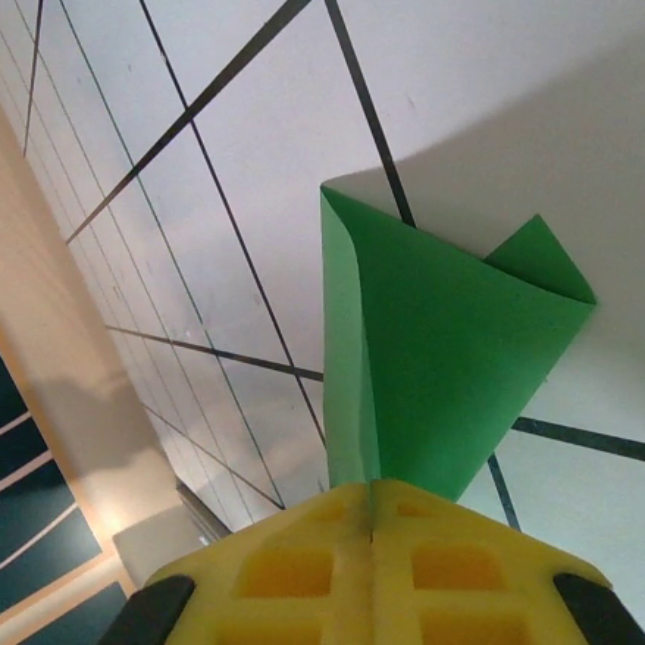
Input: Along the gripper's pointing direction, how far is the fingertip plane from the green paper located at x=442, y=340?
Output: 27 mm
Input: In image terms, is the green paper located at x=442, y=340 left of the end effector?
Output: No
